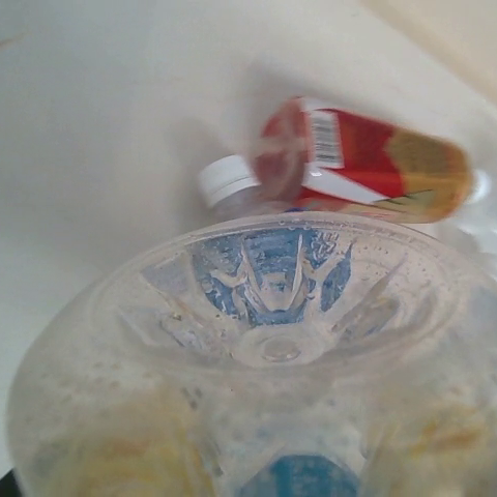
object width the white cap at (226, 176): 0.02 m
estimated depth of the white cap at (226, 176): 0.22 m
the white cap at (226, 176) long side: 0.03 m
